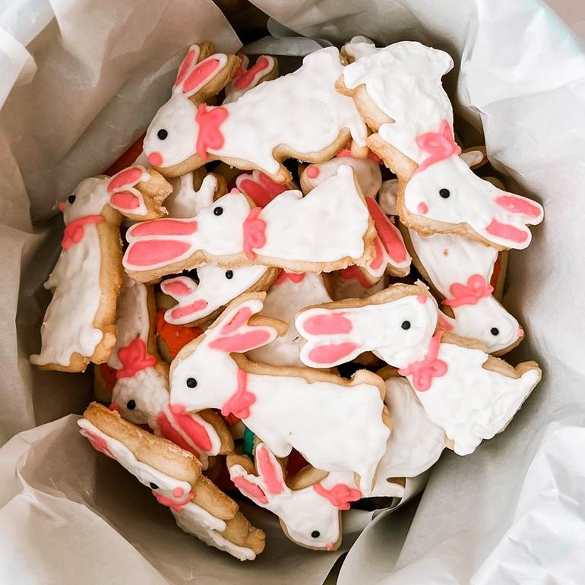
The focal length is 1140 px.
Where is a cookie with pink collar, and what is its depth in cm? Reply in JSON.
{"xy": [260, 233], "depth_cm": 38.1}
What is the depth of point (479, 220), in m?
0.38
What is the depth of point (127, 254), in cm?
39.0
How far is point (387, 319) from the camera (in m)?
0.38
